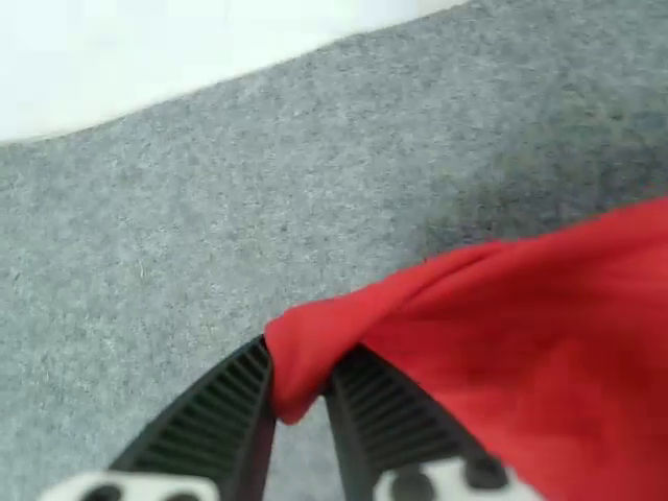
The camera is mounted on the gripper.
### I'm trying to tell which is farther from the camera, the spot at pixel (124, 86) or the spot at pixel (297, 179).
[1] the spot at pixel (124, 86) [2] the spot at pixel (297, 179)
1

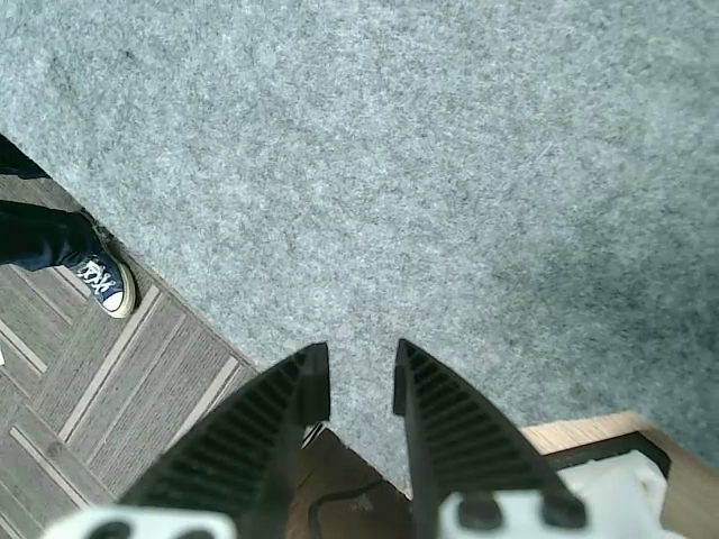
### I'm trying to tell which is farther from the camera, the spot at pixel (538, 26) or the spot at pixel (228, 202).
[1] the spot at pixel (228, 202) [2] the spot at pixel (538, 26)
1

